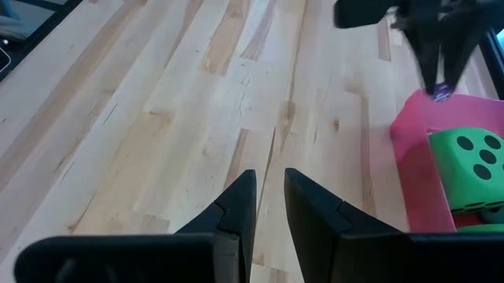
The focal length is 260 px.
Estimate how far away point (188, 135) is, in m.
0.32
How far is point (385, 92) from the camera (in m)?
0.40
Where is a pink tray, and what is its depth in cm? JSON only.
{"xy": [420, 125], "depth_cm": 30.8}
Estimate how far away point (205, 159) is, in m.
0.31
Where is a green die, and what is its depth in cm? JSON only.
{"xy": [468, 148], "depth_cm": 26.2}
